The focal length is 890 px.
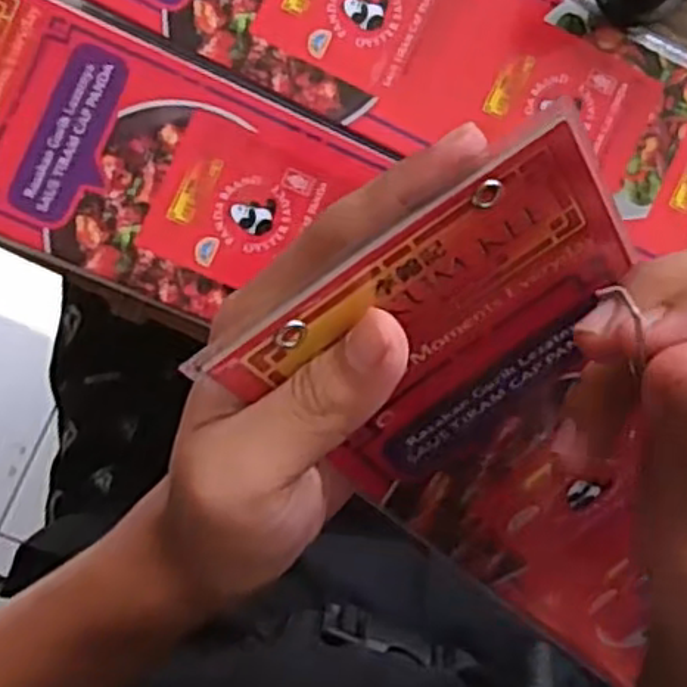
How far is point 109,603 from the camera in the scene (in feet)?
0.91

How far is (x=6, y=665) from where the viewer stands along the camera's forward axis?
298 mm

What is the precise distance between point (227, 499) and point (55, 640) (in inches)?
3.69

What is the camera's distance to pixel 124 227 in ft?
1.44

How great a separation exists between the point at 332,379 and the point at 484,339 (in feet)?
0.19

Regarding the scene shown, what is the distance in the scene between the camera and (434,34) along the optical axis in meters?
0.43

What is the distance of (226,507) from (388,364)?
0.05 metres

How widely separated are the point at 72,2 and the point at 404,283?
0.28 metres

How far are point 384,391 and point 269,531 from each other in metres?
0.05

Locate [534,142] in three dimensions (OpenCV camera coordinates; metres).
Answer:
(0.047, -0.050, 0.211)

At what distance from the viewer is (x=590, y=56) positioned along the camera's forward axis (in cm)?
43.3

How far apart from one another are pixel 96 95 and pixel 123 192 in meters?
0.05

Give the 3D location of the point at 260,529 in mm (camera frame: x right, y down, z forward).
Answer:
(-19, 45, 234)

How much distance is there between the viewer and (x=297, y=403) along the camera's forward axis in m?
0.23

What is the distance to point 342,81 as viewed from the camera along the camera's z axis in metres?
0.43

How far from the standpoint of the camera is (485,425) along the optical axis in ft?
0.96

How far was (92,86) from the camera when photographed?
1.403 feet

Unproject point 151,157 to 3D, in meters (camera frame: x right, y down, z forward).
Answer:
(-0.091, -0.091, 0.434)
